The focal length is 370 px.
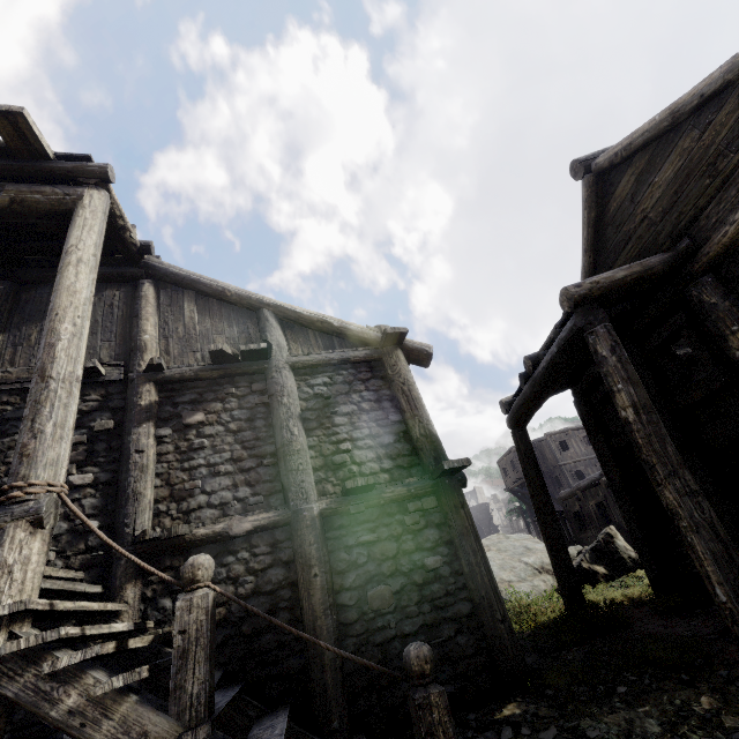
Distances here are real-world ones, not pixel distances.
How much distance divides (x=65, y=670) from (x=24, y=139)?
22.5 feet

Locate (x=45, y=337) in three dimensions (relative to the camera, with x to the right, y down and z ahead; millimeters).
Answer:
(-3828, -375, 4367)

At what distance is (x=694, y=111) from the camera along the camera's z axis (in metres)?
5.69

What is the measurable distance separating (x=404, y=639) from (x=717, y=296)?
699 centimetres

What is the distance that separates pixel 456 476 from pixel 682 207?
19.8 feet

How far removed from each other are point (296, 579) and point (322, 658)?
3.30ft

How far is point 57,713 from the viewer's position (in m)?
2.73

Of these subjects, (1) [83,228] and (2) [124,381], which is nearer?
(1) [83,228]

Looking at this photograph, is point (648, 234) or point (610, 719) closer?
point (610, 719)

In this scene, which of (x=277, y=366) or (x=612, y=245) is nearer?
(x=277, y=366)

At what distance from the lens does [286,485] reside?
5.93m

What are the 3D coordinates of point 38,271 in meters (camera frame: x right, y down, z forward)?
(-6.61, -1.95, 7.38)

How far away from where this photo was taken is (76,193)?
227 inches

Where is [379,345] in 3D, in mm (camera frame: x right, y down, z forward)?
(211, -508, 7926)

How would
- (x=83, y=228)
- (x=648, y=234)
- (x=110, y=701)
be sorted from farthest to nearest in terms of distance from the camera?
(x=648, y=234)
(x=83, y=228)
(x=110, y=701)

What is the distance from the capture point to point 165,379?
665 cm

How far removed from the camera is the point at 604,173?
297 inches

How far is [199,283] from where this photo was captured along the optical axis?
7.94 metres

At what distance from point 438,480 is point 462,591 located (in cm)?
166

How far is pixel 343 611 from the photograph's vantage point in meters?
5.18

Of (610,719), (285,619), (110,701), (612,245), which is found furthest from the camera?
(612,245)

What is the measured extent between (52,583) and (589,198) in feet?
35.1

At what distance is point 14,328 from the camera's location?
266 inches
